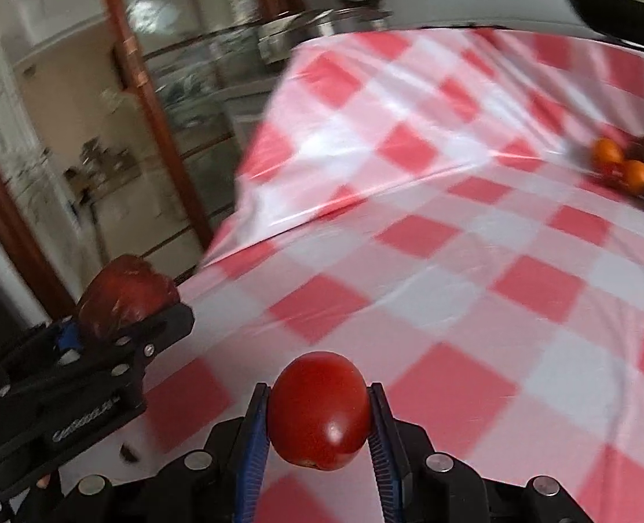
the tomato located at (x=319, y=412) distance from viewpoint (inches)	3.9
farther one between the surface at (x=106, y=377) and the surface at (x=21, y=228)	surface at (x=21, y=228)
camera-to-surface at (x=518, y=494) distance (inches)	2.4
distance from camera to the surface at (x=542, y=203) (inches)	11.9
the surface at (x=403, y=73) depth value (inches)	13.9
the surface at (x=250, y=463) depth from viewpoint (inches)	3.0
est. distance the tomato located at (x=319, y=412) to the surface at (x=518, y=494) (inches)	2.4
